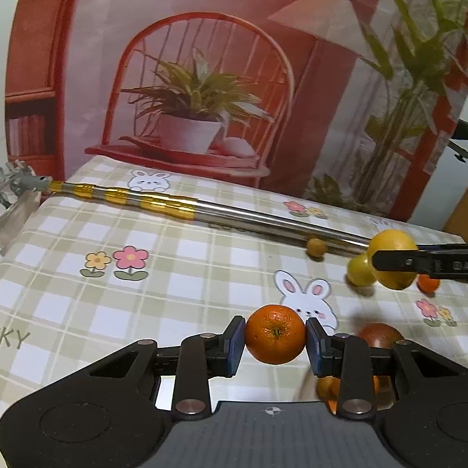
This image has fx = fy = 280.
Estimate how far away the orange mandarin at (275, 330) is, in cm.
14.7
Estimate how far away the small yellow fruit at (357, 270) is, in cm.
37.6
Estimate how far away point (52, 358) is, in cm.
18.1
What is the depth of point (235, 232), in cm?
39.7
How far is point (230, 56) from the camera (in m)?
0.508
